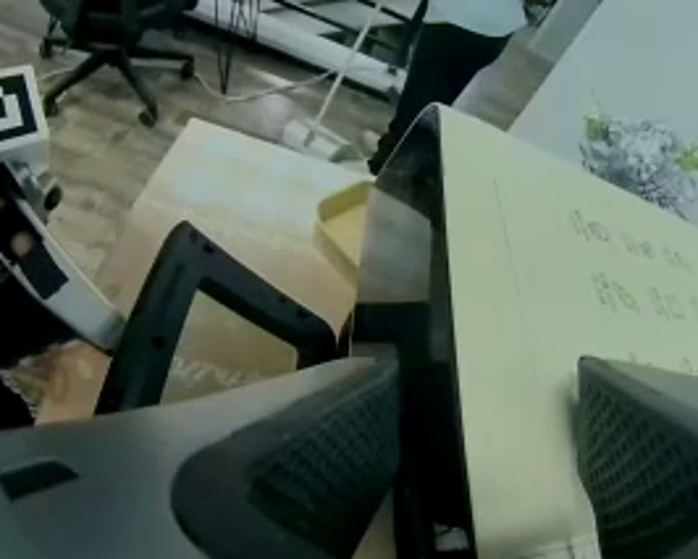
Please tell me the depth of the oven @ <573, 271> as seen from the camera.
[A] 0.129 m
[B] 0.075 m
[A] 0.129 m
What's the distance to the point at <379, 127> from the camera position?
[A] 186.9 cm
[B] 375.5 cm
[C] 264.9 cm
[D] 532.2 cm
[A] 186.9 cm
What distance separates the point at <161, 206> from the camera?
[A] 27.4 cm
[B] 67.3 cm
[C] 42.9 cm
[C] 42.9 cm
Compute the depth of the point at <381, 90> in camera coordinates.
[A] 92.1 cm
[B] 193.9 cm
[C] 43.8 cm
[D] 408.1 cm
[B] 193.9 cm
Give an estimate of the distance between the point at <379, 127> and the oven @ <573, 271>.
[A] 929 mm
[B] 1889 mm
[B] 1889 mm
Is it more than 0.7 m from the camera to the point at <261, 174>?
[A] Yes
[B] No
[B] No
